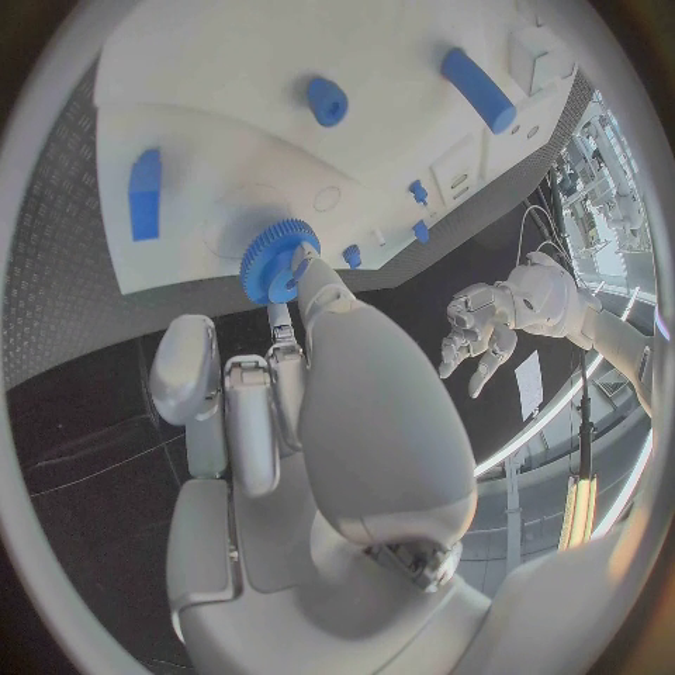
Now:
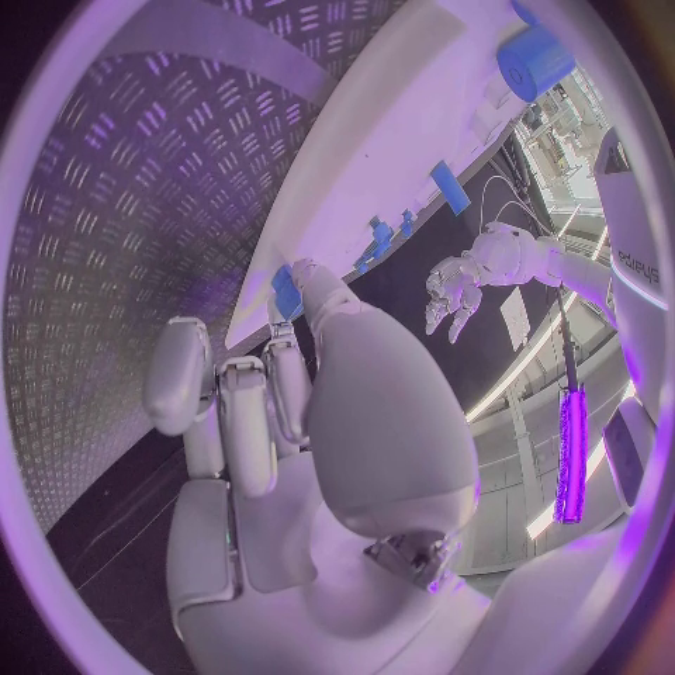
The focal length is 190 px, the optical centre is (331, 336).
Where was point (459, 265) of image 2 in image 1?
[491, 294]
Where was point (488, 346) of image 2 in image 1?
[495, 410]
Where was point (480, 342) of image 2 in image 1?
[487, 403]
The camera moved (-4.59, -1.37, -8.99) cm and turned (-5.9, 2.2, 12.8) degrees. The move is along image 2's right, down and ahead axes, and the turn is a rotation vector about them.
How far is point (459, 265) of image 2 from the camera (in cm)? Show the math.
Same point in image 1: (491, 294)
Lens distortion: too large to triangulate
Depth by eye ≈ 31.9 cm
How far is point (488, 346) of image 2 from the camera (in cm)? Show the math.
Same point in image 1: (495, 410)
Lens distortion: too large to triangulate
Depth by eye ≈ 101.4 cm
